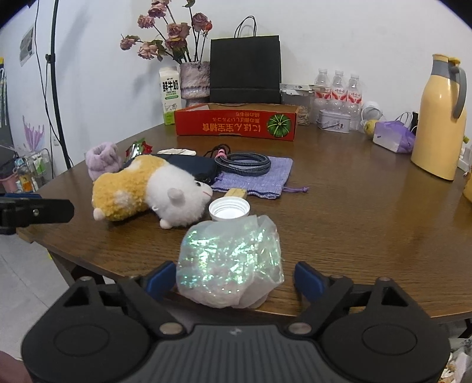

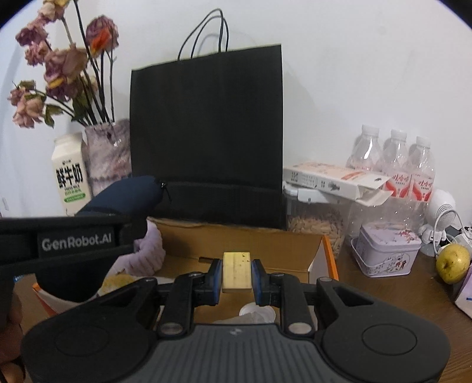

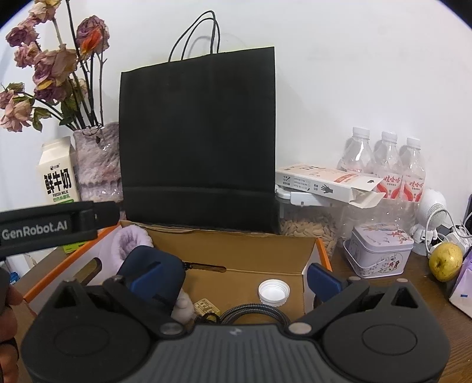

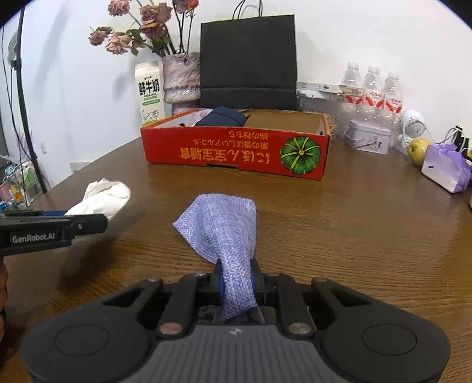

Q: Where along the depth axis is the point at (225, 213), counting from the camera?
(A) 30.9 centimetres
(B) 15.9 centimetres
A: B
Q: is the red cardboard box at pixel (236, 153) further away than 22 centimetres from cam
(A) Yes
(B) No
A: A
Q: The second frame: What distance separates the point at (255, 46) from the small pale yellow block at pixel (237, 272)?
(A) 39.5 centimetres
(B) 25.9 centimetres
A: A
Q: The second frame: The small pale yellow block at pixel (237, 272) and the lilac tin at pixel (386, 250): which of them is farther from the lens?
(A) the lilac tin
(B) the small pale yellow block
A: A
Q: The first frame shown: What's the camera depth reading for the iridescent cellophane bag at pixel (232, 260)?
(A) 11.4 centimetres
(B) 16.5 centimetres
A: A
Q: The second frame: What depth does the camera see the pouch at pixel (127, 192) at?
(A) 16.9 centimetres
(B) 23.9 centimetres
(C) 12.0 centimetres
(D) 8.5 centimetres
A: A
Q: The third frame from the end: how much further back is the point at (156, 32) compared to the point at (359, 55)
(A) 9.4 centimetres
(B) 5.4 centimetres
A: B
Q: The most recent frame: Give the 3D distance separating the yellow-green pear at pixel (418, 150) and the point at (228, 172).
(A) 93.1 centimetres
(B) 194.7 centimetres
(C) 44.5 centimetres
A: C
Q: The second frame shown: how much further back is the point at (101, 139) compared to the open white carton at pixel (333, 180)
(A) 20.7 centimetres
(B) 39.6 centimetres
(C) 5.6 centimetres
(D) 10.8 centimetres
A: C
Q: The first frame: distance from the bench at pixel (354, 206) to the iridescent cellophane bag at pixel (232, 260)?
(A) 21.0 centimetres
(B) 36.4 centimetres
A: A
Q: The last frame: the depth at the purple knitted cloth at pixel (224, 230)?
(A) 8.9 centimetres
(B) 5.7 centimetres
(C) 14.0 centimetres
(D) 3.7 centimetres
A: C
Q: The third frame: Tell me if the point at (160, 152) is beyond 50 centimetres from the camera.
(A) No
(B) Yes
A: A
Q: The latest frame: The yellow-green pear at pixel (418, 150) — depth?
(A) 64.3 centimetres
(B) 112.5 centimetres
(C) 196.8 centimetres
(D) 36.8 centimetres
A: D
